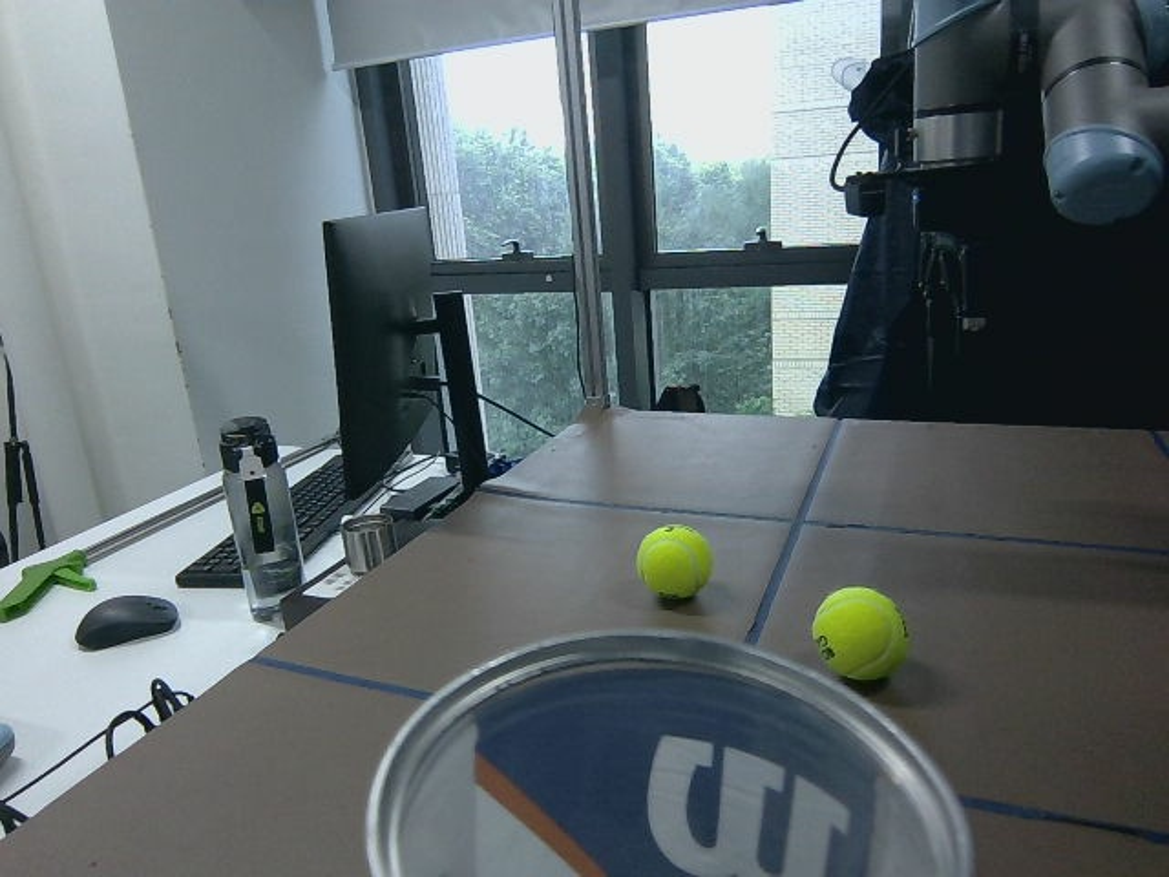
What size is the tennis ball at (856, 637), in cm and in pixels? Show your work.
Actual size ≈ 6.6 cm
Edges: (829, 665), (892, 601)
Size in the image = √((892 − 829)² + (665 − 601)²) = 90 px
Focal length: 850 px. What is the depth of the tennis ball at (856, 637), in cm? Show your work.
Distance from the camera = focal length × actual size / size in the image = 850 × 6.6 / 90 = 62.3 cm
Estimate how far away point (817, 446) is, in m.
1.167
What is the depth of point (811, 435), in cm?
121.4
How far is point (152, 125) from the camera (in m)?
2.172
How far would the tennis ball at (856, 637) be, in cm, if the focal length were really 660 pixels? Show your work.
Distance from the camera = focal length × actual size / size in the image = 660 × 6.6 / 90 = 48.4 cm
